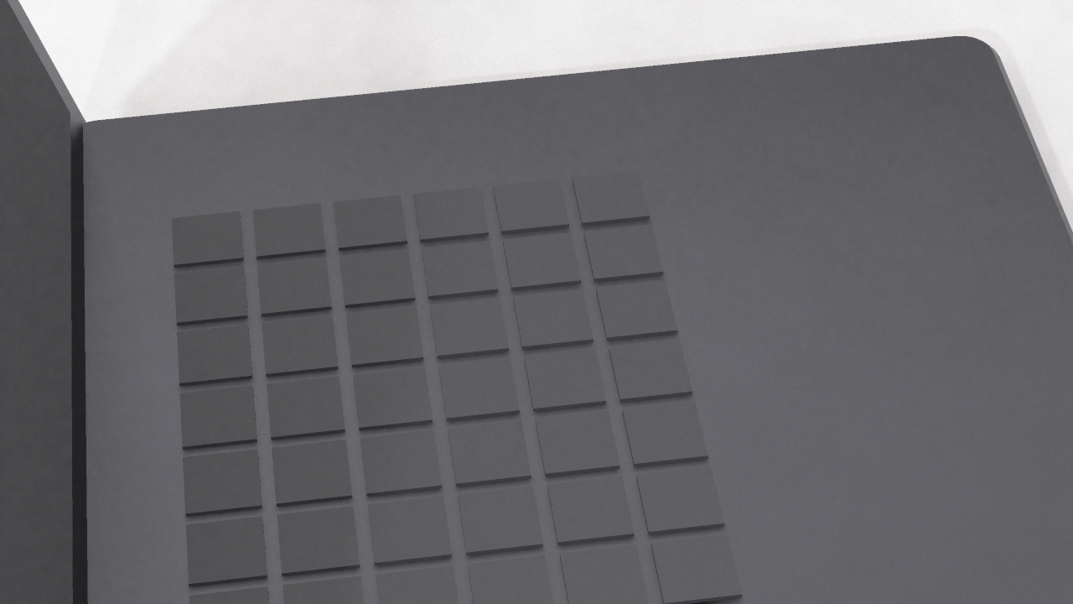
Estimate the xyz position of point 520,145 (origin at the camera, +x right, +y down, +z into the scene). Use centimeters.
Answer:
(-0.4, -3.8, 61.5)

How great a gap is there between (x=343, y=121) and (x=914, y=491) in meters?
0.176

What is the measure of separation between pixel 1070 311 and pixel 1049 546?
0.070 m

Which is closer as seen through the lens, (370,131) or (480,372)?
(480,372)

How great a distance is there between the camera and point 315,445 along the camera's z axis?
545 millimetres

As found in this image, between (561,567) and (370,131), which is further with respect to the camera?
(370,131)

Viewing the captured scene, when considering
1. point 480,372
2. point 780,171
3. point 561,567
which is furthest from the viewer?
point 780,171

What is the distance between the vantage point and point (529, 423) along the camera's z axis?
1.806 ft

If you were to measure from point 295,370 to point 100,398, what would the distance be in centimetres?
4.3

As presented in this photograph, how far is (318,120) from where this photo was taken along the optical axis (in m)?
0.623

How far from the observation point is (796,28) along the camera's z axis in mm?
665

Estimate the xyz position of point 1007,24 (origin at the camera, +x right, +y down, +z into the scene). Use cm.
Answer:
(12.3, -7.2, 66.4)

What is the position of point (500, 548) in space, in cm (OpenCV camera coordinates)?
(-0.7, 5.1, 52.4)

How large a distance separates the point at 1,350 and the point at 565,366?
0.410 feet

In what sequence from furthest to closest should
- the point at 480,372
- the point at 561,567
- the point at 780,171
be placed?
the point at 780,171
the point at 480,372
the point at 561,567

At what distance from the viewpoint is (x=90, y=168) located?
0.612m

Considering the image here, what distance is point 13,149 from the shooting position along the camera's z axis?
55.7 cm

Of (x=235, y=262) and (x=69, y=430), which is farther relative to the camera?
(x=235, y=262)

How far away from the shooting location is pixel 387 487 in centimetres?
53.7

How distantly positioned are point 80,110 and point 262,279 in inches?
3.69

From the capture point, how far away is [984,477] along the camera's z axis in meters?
0.537

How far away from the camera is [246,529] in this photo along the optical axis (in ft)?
1.735

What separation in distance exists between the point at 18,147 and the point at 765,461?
0.178m
